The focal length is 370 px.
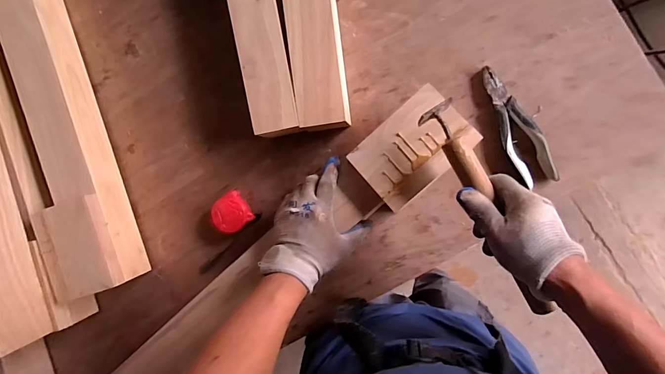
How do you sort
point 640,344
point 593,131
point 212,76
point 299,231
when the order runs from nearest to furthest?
point 640,344, point 299,231, point 593,131, point 212,76

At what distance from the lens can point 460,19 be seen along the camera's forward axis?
0.585 meters

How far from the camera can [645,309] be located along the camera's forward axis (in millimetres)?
1370

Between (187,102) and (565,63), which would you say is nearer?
(565,63)

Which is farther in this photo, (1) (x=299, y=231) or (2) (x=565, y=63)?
(2) (x=565, y=63)

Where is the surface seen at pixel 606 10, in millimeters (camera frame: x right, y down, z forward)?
(408, -264, 545)

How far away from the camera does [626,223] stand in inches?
54.15

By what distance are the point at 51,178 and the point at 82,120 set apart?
4.33 inches

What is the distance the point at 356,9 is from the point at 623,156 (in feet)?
1.566

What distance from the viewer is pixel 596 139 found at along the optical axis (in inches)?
22.23

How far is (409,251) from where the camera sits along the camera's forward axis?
2.004 ft

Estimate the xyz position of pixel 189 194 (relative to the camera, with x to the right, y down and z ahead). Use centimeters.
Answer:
(-26.6, 1.4, 68.4)

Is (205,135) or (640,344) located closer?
(640,344)

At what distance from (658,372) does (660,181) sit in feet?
4.649

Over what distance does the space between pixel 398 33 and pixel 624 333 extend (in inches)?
19.30

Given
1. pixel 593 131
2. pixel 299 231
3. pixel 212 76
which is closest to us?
pixel 299 231

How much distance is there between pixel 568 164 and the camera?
57.5cm

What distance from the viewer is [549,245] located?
36.6cm

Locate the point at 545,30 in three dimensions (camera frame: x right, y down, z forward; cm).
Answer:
(32.8, -24.1, 56.5)

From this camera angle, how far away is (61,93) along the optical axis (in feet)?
1.987

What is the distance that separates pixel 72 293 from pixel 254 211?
12.76 inches

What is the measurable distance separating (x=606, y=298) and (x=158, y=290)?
0.692 metres

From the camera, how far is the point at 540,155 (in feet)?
1.854
